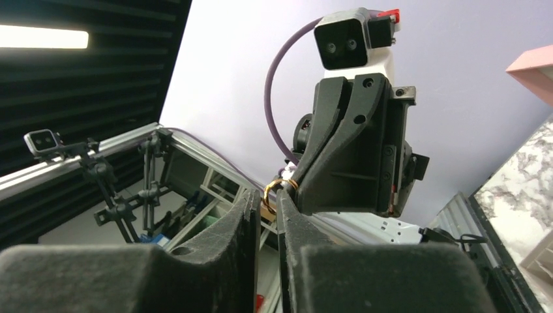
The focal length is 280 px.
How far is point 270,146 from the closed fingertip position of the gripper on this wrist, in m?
0.740

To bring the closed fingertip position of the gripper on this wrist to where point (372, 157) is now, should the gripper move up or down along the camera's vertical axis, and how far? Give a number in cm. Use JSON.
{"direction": "up", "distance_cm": 1.9}

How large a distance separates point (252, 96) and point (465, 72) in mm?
549

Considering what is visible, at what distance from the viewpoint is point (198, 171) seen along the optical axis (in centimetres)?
325.9

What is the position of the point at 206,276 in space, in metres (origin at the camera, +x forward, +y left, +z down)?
(0.061, 0.015, 0.026)

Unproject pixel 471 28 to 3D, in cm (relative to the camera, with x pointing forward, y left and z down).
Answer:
(62.1, -42.9, -28.8)

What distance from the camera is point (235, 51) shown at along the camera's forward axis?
81.4 centimetres

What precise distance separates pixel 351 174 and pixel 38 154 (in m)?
0.692

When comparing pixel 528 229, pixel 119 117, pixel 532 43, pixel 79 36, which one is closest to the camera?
pixel 528 229

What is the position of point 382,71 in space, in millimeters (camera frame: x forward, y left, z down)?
(229, -85, -71)

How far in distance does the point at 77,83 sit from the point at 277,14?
2.354m

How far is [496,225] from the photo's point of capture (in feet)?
1.867

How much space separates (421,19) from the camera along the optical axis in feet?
2.114

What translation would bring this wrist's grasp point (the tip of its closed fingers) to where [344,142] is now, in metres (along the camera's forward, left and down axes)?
(0.035, -0.048, -0.029)

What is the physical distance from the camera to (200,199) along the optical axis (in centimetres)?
331.4

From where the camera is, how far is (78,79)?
2359mm

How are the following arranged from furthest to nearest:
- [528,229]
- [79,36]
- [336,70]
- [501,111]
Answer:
[79,36], [501,111], [528,229], [336,70]

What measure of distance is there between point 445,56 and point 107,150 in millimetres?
888

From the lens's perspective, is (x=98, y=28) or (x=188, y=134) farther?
(x=98, y=28)

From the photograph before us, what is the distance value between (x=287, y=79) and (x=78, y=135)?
8.737 ft

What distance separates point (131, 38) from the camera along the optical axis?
2.444 m

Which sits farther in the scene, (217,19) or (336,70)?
(217,19)

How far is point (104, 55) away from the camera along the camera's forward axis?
2.352 m

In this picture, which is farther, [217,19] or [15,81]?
[15,81]

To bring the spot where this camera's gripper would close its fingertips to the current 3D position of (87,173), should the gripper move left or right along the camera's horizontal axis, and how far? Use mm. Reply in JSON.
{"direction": "left", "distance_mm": 449}

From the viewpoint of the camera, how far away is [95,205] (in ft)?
11.218

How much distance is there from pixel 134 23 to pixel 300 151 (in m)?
2.566
